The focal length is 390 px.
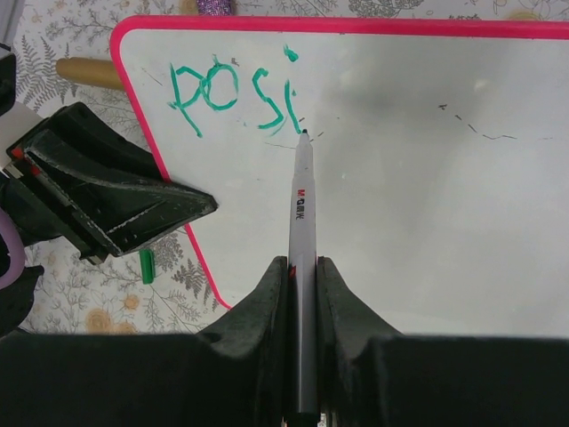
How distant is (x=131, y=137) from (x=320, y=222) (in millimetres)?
314

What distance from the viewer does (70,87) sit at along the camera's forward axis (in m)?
0.51

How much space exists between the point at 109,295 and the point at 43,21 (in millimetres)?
369

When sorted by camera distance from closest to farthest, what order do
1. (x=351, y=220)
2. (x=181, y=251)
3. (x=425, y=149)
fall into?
(x=425, y=149), (x=351, y=220), (x=181, y=251)

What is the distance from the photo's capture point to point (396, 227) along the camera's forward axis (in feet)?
0.83

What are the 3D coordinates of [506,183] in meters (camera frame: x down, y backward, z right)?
(-0.017, -0.210, 0.126)

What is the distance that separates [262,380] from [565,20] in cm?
45.2

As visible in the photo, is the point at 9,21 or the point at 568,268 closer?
the point at 568,268

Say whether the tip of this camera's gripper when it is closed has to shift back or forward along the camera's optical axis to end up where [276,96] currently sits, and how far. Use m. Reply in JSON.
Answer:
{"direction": "forward", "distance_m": 0.061}

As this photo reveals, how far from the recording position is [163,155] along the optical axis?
10.53 inches

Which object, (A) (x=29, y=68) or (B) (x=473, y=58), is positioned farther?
(A) (x=29, y=68)

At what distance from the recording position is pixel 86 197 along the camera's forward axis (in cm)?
27.5

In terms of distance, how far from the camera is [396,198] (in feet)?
0.78

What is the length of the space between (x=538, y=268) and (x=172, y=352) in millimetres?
281

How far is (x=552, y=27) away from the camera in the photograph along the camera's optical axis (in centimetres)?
15.5

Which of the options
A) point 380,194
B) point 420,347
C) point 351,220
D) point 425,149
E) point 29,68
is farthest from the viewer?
point 29,68

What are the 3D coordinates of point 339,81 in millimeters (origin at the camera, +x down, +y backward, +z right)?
(-66, -192, 28)

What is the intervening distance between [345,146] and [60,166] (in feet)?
0.60

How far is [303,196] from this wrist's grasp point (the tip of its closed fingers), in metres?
0.03

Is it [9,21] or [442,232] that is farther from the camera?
[9,21]

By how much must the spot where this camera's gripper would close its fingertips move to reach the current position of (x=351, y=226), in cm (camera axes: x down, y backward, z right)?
(-1.1, -11.7, 4.0)

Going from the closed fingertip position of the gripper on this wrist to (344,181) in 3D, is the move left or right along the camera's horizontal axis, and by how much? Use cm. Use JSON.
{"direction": "right", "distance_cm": 3.0}

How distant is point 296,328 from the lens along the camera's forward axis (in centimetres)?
10.5

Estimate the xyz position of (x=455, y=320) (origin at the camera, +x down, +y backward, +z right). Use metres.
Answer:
(0.089, -0.310, 0.142)

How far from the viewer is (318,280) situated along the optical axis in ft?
0.39

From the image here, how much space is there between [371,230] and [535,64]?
137mm

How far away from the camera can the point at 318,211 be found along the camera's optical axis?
26.3 centimetres
